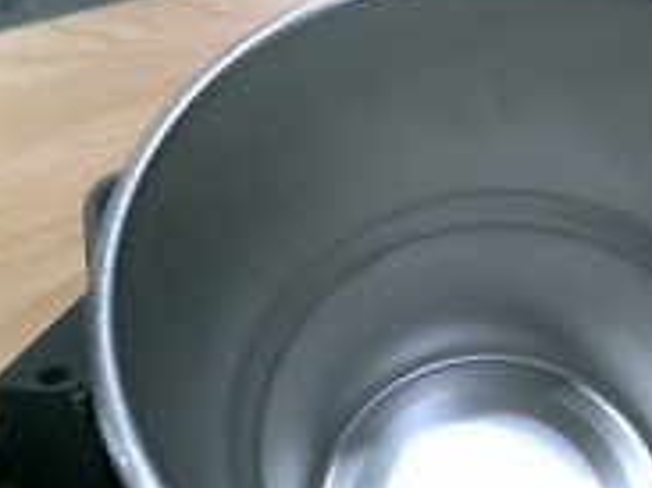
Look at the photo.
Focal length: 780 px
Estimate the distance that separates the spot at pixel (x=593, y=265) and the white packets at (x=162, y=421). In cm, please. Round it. can't see any white packets
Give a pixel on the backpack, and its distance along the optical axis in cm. no backpack in this image
What's the camera's distance to the spot at pixel (x=518, y=397)? In cm, please. Round it. 12 cm
What depth does the camera see the steel cup at (x=554, y=340) at? In cm, please. Round it. 11 cm
